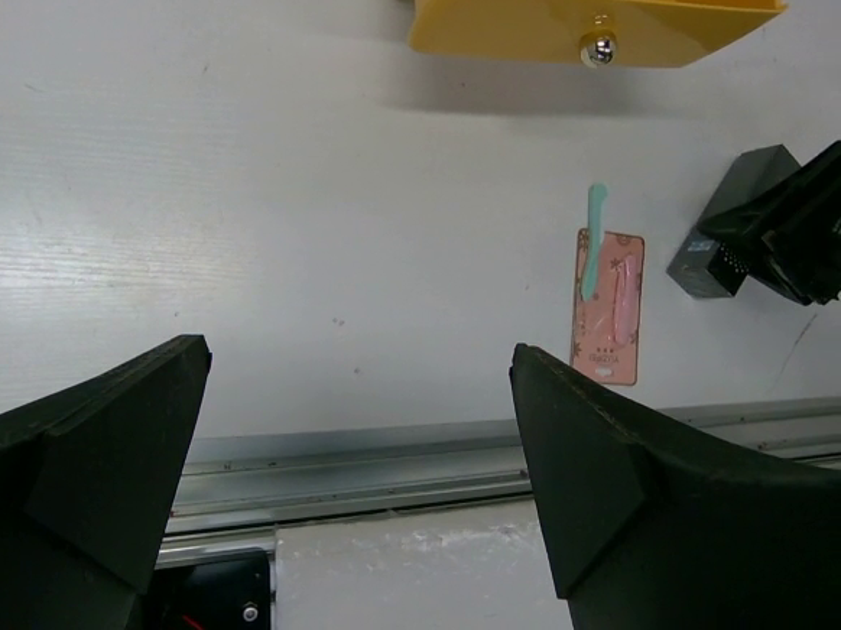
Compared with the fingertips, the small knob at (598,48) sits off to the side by 13.8 cm to the right.
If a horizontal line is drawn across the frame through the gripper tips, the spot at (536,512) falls below it.
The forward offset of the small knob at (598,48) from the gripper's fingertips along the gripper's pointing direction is 25.1 cm.
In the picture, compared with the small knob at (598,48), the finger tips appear lower.
